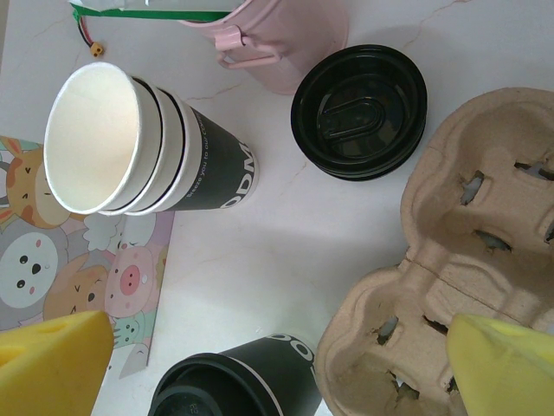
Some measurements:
How far to the left or right of where the gripper is pointing is the black lid at 358,116?
Right 56 mm
Along the approach axis, how far is the brown cardboard carrier ahead of the jaws?
78 mm
The brown cardboard carrier sideways from the fingers: how far?
Right 104 mm
what's the forward distance to the black lid at 358,116 from the fingertips along the gripper's axis
176 mm
Estimate the vertical offset, in the gripper frame, from the end-effector axis to the black lid at 358,116.
Up 22 mm
